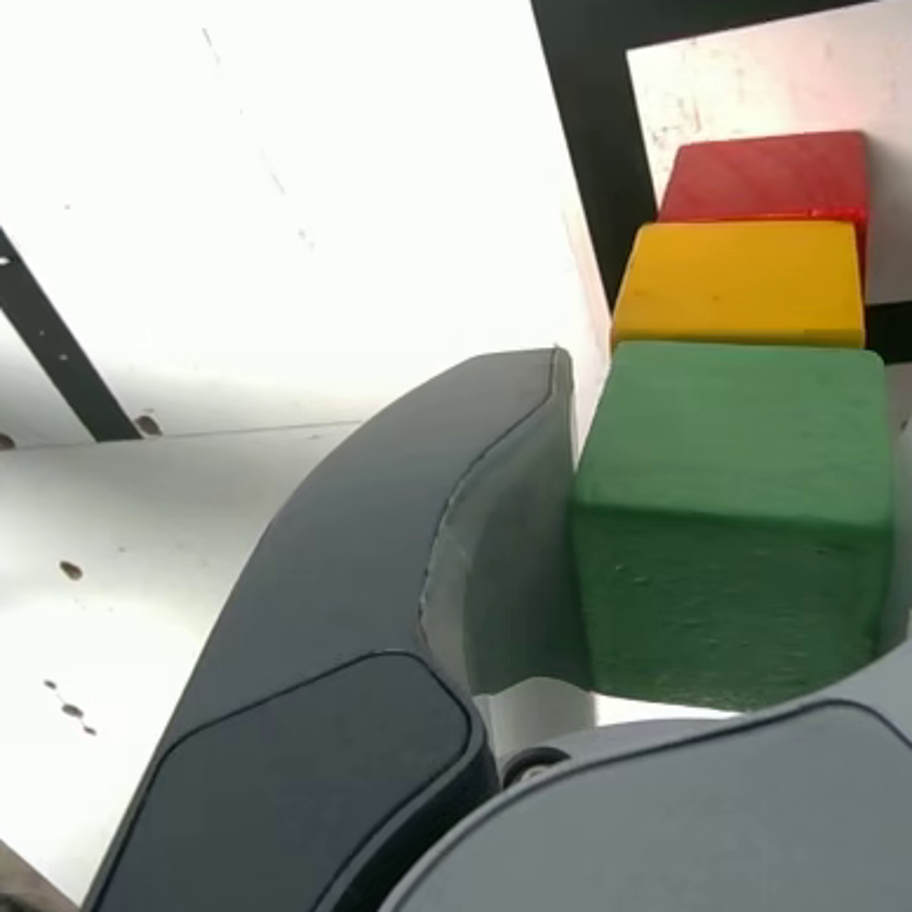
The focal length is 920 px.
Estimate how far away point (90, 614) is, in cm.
38.5
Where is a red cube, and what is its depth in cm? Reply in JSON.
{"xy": [809, 172], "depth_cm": 18.7}
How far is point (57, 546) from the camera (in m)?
0.358
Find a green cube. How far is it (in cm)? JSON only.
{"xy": [732, 487], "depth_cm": 11.2}
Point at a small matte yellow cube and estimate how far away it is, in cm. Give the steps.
Pixel: (722, 283)
Edges: (624, 284), (859, 284)
Size in the image = 859 - 624 = 235 px
True size ≈ 3.9 cm
Depth = focal length × true size / size in the image = 920 × 3.9 / 235 = 15.3 cm
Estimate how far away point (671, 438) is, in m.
0.119
